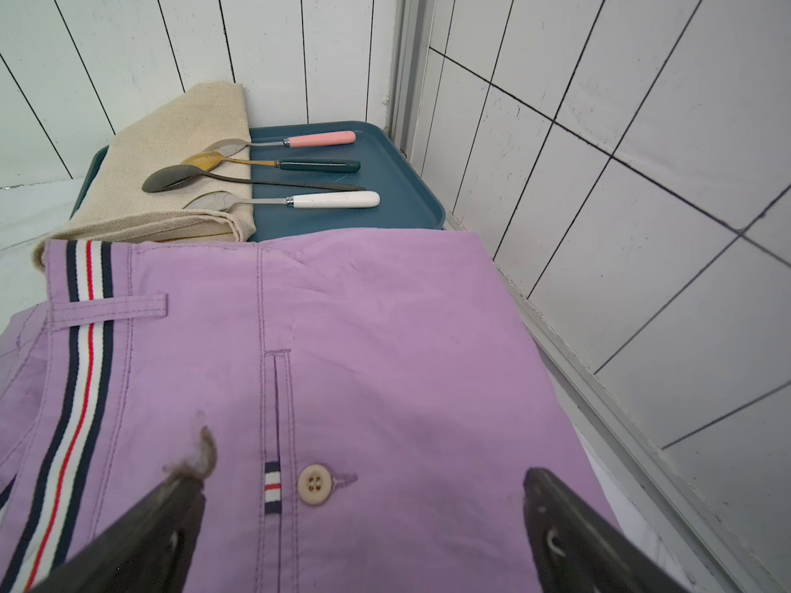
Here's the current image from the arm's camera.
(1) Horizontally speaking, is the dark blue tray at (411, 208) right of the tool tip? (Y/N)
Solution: Y
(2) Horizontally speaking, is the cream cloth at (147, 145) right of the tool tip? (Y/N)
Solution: N
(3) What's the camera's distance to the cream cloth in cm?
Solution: Estimated at 34.8 centimetres.
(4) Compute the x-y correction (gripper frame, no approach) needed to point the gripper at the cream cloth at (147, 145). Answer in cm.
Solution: It's 23.4 centimetres left and 6.5 centimetres up.
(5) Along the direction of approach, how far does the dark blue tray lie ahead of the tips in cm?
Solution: Around 29.3 centimetres forward.
